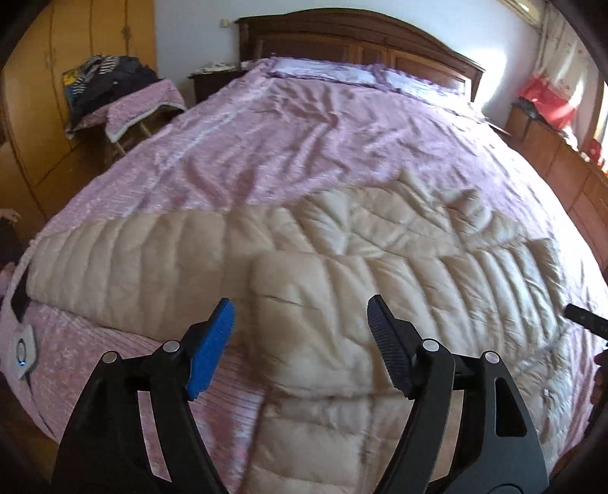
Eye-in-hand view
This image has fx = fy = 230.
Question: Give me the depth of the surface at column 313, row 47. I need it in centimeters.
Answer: Roughly 124.5 centimeters

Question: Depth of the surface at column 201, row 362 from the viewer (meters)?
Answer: Roughly 0.070 meters

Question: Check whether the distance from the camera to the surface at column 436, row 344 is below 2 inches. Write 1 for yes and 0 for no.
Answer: 0

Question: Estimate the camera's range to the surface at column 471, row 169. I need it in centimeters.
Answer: Roughly 46.5 centimeters

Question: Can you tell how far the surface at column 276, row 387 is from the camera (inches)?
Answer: Roughly 5.6 inches

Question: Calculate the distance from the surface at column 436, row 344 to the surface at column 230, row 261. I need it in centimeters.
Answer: Roughly 16.6 centimeters

